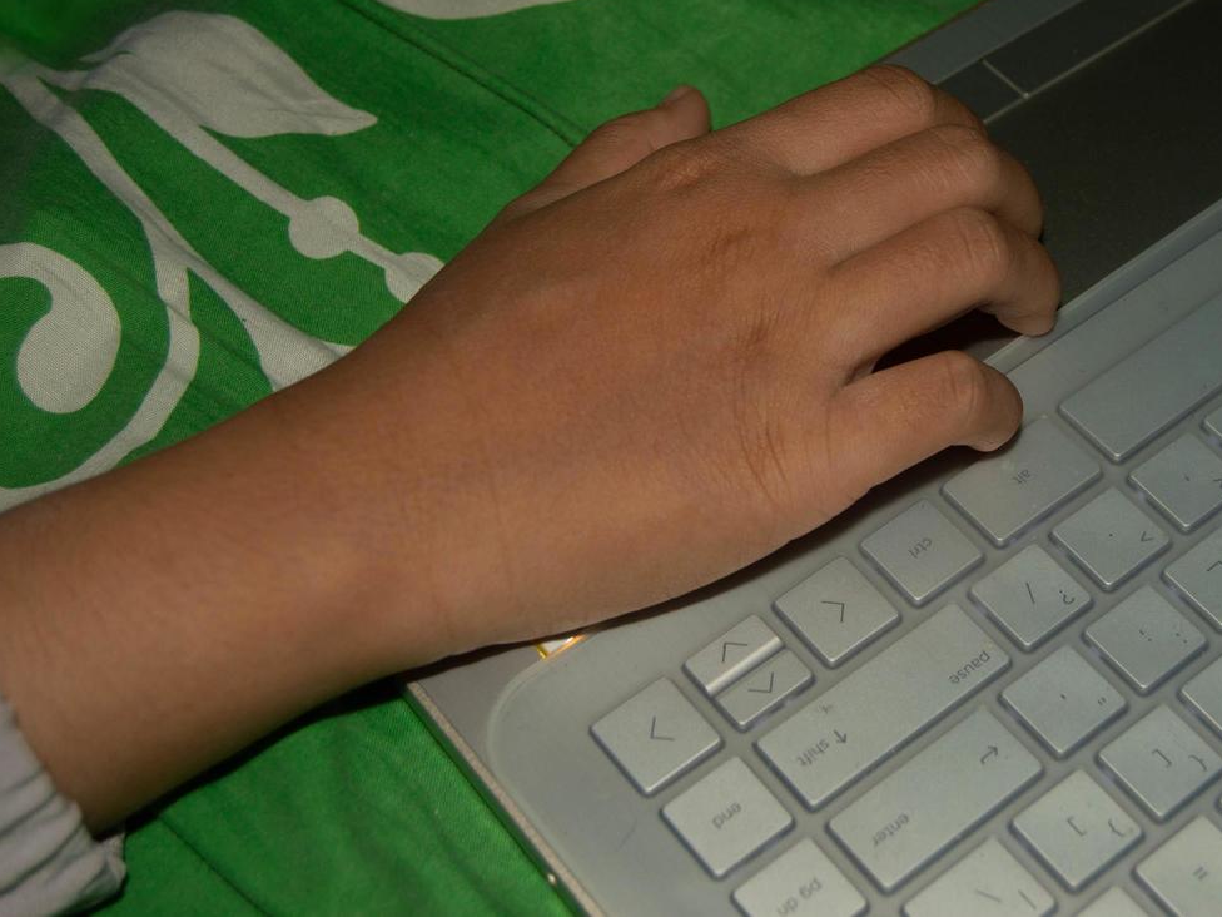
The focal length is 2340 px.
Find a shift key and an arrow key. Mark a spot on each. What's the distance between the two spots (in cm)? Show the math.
Shift key: pixel (883, 705), depth ≈ 40.0 cm
Arrow key: pixel (655, 737), depth ≈ 39.7 cm
Gap in the image plane ≈ 3.9 cm
Depth gap = 40.0 - 39.7 = 0.3 cm
Distance = √(gap in the image plane² + depth gap²) = √(3.9² + 0.3²) = 3.9 cm
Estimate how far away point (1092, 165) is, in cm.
47.3
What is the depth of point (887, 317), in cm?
43.0
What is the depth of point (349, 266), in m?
0.482
